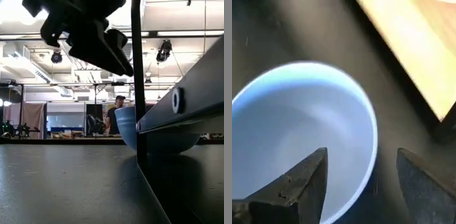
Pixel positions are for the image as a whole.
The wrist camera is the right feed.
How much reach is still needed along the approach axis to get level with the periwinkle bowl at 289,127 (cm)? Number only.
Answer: 13
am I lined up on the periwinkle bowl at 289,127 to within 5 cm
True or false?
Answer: false
